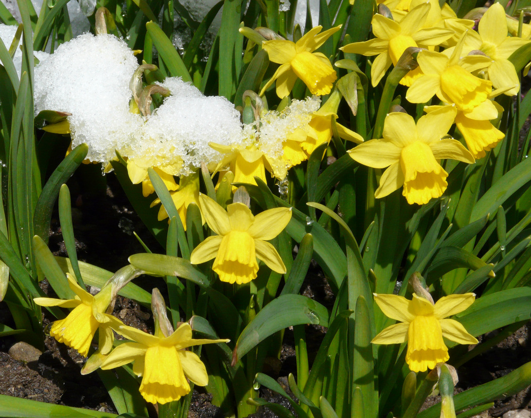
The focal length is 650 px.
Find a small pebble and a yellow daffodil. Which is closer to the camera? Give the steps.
Small pebble: at (24, 352), depth ≈ 45.4 cm
Yellow daffodil: at (161, 361), depth ≈ 33.6 cm
Compare the depths: 33.6 < 45.4
Answer: yellow daffodil
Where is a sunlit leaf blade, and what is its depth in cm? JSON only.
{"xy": [54, 189], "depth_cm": 41.2}
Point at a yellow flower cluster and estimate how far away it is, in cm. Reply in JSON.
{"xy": [142, 348], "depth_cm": 34.1}
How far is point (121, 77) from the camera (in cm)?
45.5
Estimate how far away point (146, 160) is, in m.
0.393
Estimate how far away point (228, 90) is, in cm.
47.0
